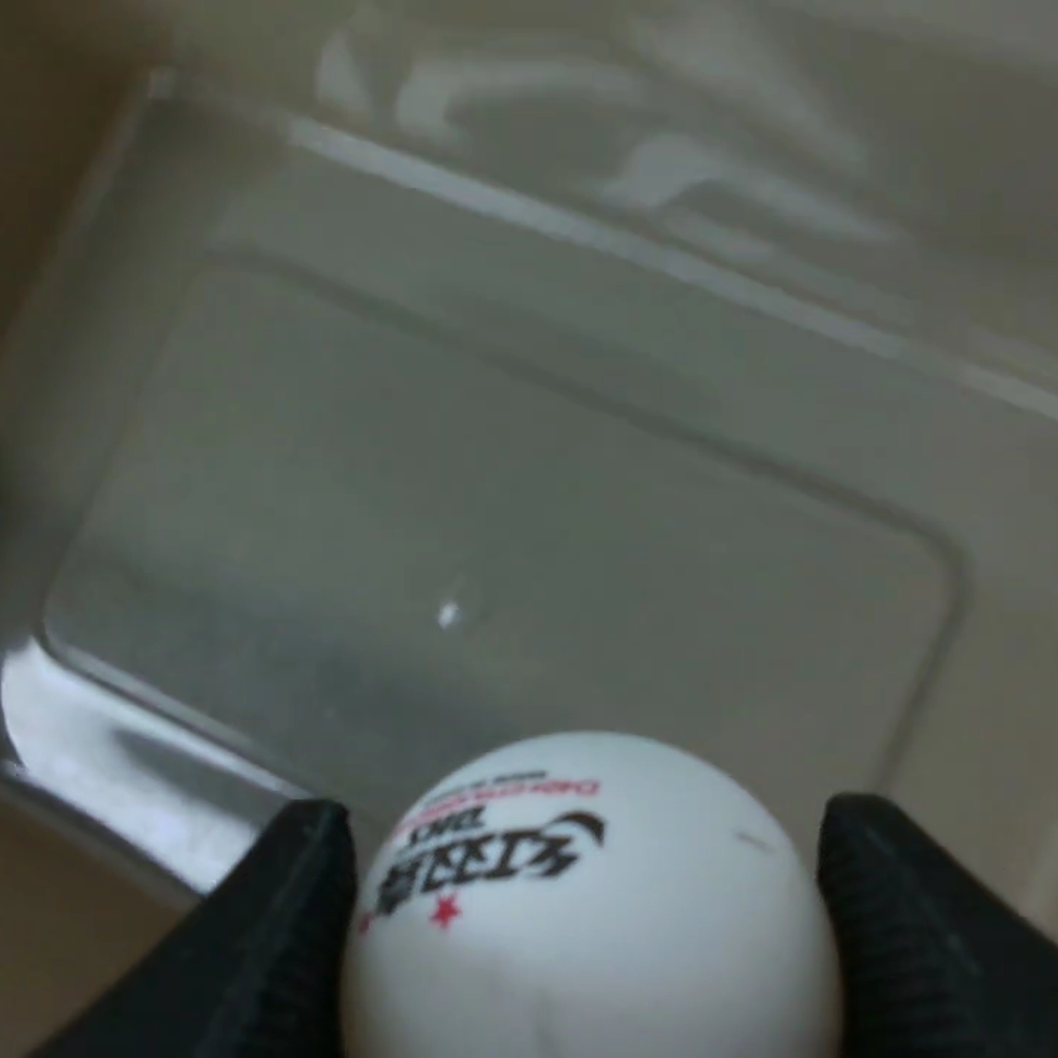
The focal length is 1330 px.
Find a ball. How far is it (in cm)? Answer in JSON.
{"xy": [591, 923], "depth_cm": 8.5}
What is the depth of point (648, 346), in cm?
25.9
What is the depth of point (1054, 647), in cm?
23.6
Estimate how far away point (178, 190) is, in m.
0.29
